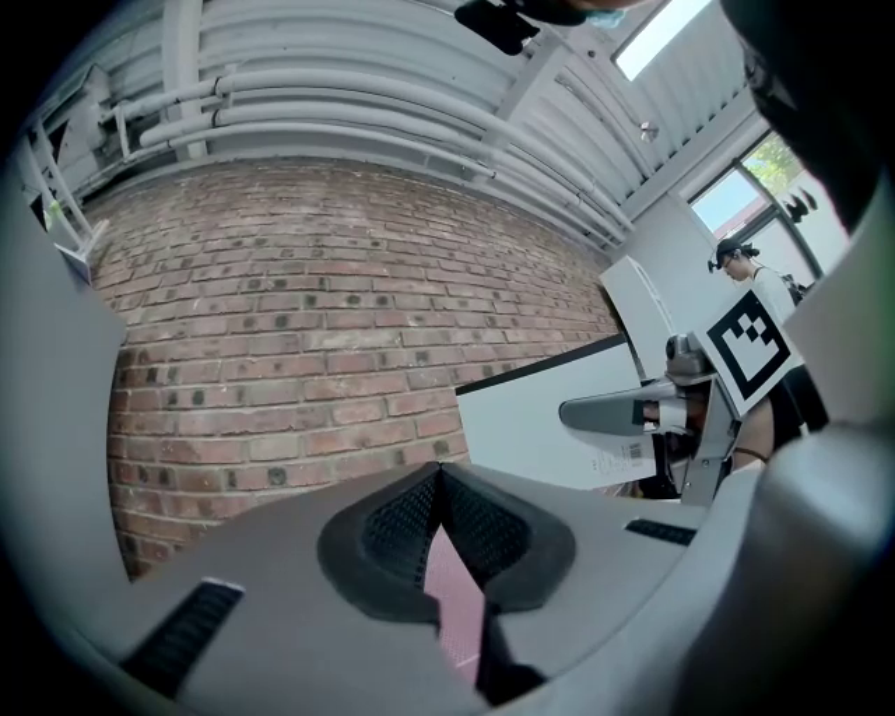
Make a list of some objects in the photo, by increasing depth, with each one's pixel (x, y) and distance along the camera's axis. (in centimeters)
white cardboard box: [512, 423]; 20.9 cm
white pipe: [574, 230]; 166.3 cm

